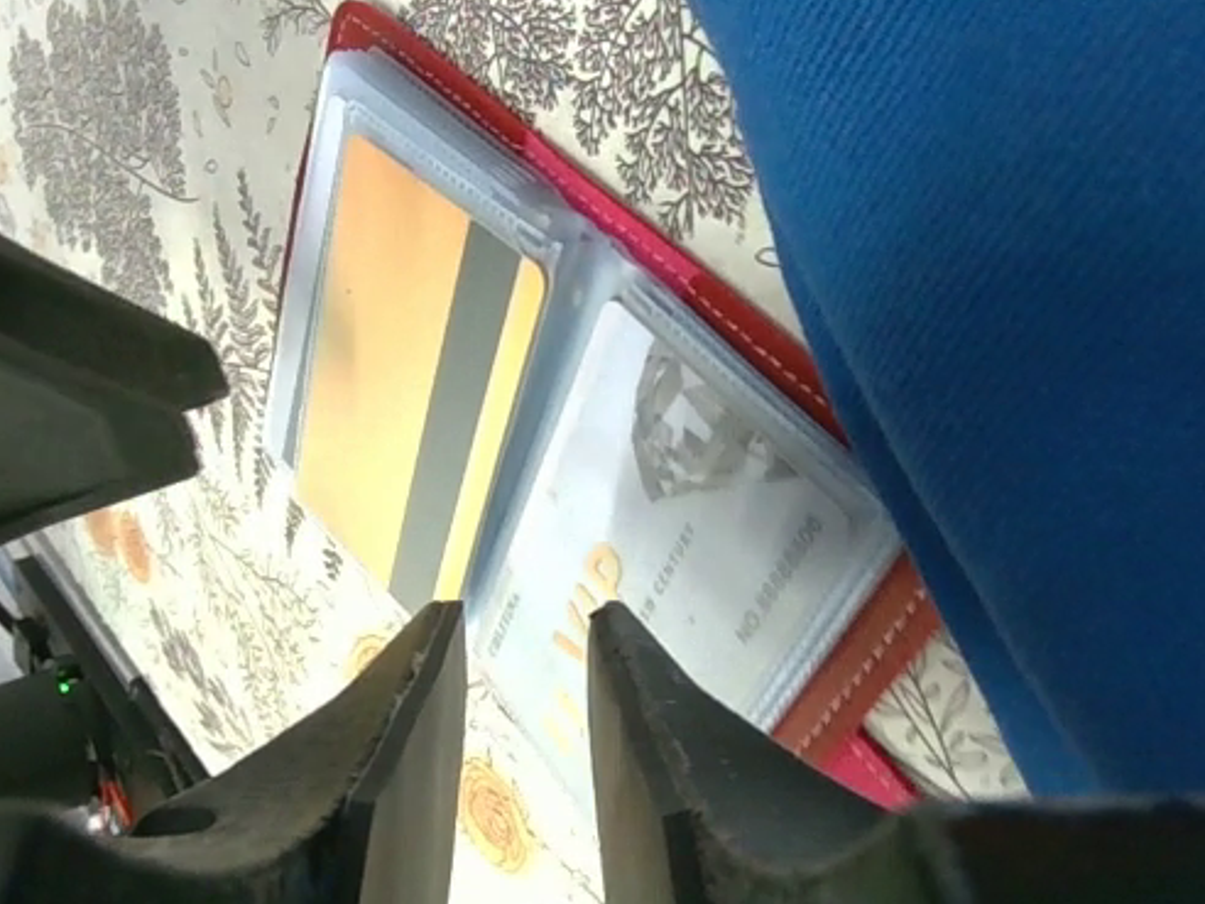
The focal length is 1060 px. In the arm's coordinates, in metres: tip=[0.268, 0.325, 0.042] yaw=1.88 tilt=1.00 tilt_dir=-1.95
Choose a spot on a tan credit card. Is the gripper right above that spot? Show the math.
Tan credit card: at (429, 287)
Where the gripper would land: (670, 572)
Offset right in the image ≈ -0.057 m
Offset up in the image ≈ 0.039 m
Image right, in the arm's axes = (cos(yaw), sin(yaw)) = (cos(1.88), sin(1.88)) = (-0.304, 0.953)
Image up, in the arm's axes = (-sin(yaw), cos(yaw)) = (-0.953, -0.304)
Move = offset right × image right + offset up × image up = -0.057 × (-0.304, 0.953) + 0.039 × (-0.953, -0.304) = (-0.020, -0.066) m
Target = tip + move = (0.268, 0.325) + (-0.020, -0.066) = (0.248, 0.259) m
Distance to move = √((-0.020)² + (-0.066)²) = 0.069 m
Lined up (within 0.02 m)? 0.069 ≥ 0.02, so no
